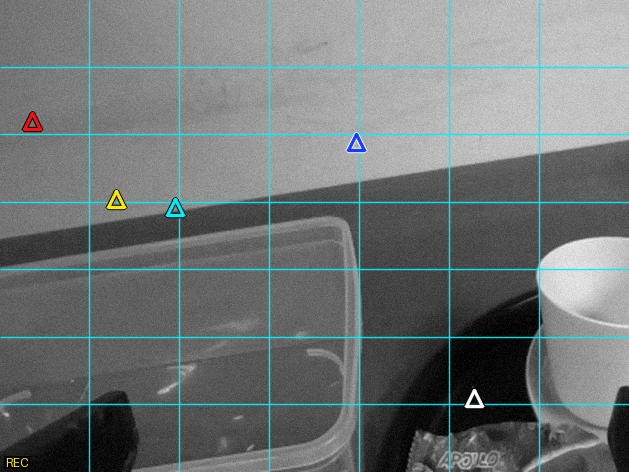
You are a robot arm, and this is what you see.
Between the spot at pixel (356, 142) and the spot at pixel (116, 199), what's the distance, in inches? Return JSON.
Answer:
{"estimate_in": 12.5}
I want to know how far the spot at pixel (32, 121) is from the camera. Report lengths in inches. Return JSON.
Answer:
{"estimate_in": 24.5}
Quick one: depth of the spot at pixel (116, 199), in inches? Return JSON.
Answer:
{"estimate_in": 26.2}
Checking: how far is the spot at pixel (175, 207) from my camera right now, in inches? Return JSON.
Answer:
{"estimate_in": 26.2}
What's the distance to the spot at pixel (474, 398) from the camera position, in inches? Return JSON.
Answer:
{"estimate_in": 11.3}
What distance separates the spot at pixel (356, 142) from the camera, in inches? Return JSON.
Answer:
{"estimate_in": 23.7}
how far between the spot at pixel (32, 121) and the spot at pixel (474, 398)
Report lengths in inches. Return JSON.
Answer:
{"estimate_in": 23.3}
